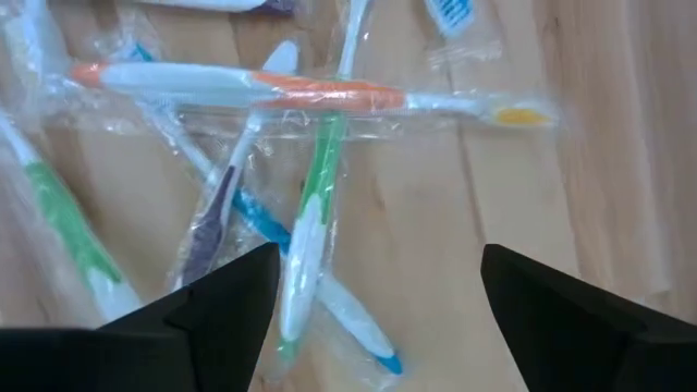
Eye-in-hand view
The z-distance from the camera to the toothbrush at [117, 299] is 14.3 cm.
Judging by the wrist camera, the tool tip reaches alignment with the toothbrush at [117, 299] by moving down.
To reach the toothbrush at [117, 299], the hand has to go left.
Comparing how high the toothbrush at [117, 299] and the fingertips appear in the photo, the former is lower.
